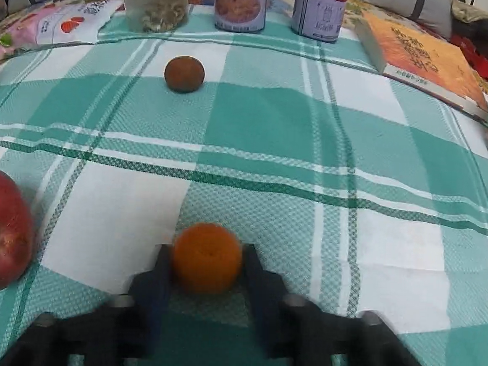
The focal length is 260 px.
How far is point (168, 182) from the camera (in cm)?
15.1
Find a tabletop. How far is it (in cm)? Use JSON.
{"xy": [286, 158], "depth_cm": 15.8}
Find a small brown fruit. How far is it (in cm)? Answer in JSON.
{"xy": [183, 74], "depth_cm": 18.3}
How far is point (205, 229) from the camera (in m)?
0.11
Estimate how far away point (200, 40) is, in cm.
25.1
